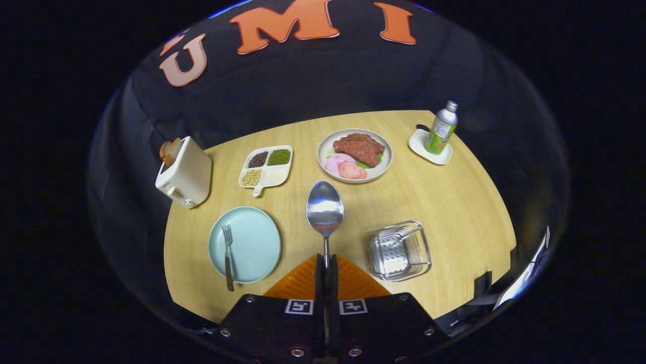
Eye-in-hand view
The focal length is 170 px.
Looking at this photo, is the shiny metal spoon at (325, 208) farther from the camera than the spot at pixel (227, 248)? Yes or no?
No
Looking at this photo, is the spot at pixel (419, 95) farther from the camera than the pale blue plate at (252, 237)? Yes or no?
Yes
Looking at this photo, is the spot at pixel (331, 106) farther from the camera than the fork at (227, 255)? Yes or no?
Yes
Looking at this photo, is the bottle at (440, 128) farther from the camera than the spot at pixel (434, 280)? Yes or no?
Yes
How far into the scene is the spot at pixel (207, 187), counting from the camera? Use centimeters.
44.9cm
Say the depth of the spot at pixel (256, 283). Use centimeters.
28.9cm
